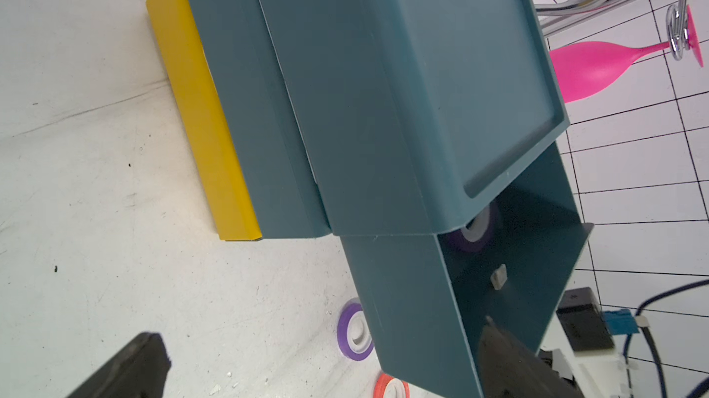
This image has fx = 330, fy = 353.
The left/right displacement of the yellow strip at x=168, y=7 relative to the tool tip is 4.0 in left.
The camera is separated from the yellow strip by 9.7 in.
In the tool frame, the up-or-down offset from the tool line to the yellow strip is 2.6 in up.
